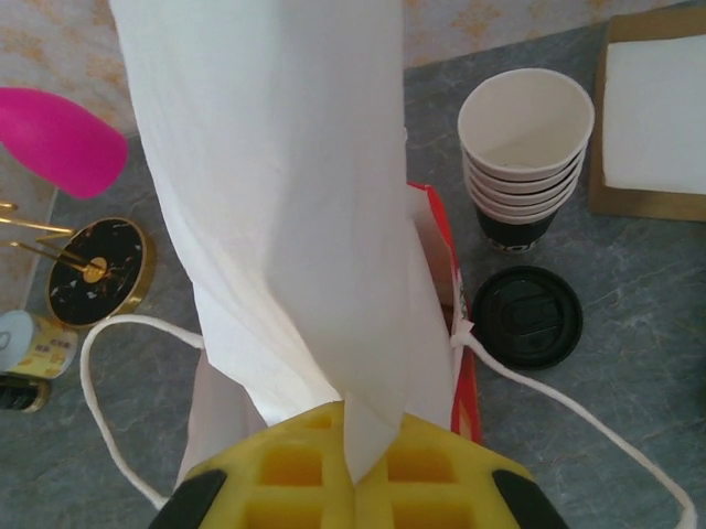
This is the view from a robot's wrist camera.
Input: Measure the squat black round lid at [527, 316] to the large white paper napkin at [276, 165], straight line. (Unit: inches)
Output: ~12.8 inches
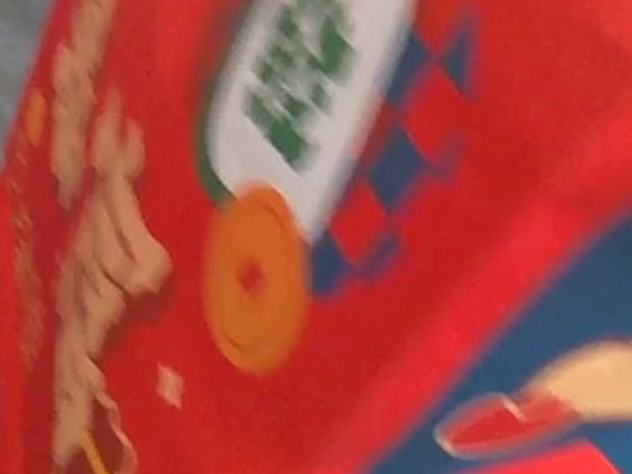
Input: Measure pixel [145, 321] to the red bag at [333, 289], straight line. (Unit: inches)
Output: ~2.2 inches
